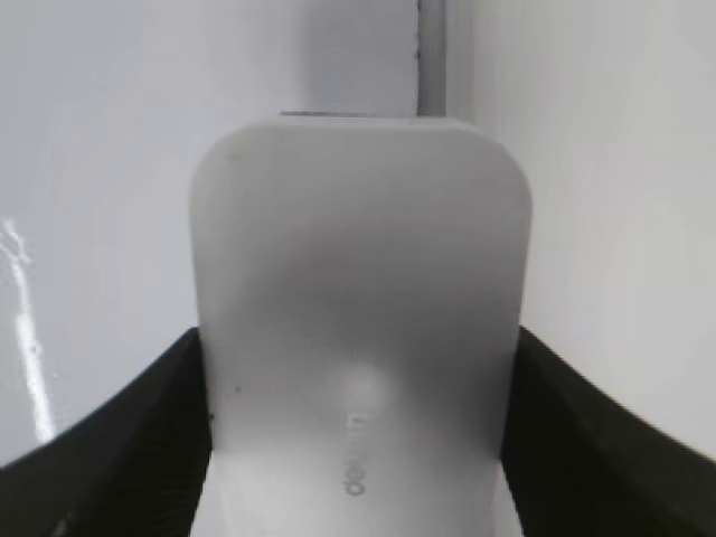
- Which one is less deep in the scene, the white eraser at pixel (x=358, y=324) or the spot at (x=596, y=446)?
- the spot at (x=596, y=446)
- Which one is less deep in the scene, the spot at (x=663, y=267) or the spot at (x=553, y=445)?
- the spot at (x=553, y=445)
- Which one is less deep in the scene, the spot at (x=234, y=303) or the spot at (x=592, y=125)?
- the spot at (x=234, y=303)
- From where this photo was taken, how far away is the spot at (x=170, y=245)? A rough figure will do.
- 12 inches
